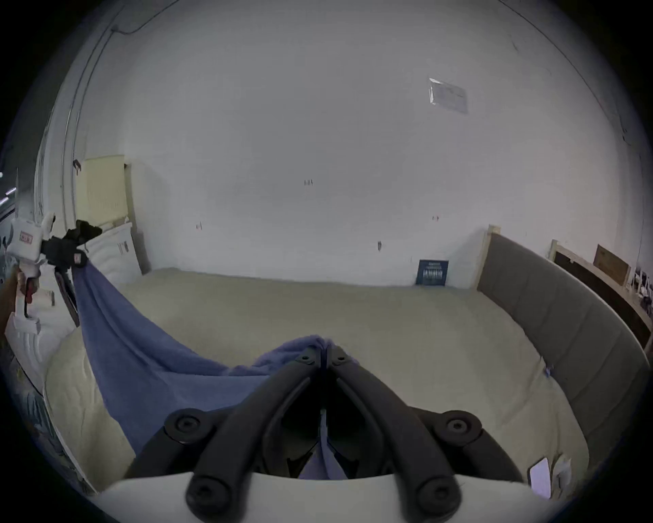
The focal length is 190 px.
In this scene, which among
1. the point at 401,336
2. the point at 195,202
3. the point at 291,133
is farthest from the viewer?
the point at 195,202

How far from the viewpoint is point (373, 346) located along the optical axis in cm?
54.7

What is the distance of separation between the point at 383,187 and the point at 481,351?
752 mm

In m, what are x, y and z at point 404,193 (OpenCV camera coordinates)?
(0.351, -0.310, 0.794)

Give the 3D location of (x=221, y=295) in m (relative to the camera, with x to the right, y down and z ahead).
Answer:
(-0.487, 0.155, 0.808)

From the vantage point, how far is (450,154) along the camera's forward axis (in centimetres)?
69.2

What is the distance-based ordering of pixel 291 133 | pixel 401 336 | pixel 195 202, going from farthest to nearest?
pixel 195 202 → pixel 291 133 → pixel 401 336

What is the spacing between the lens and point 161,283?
856 millimetres

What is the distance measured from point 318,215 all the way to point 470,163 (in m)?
0.804

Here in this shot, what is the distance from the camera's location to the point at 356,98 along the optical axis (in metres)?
0.643

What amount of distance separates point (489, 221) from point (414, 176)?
1.642ft

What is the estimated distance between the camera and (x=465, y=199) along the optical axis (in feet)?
2.499

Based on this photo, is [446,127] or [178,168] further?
[178,168]

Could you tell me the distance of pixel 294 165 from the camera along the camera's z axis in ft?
2.584

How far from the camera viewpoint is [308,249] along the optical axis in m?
0.931

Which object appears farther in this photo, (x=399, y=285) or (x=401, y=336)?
(x=399, y=285)

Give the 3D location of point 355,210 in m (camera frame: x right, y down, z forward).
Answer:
(0.131, -0.231, 0.845)

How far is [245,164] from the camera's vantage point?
2.616 feet

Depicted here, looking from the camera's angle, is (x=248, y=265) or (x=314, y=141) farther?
(x=248, y=265)

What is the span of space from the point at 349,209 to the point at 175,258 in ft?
3.747

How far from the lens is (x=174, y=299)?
730mm

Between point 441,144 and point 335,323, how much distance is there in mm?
906

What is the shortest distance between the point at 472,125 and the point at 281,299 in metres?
1.242
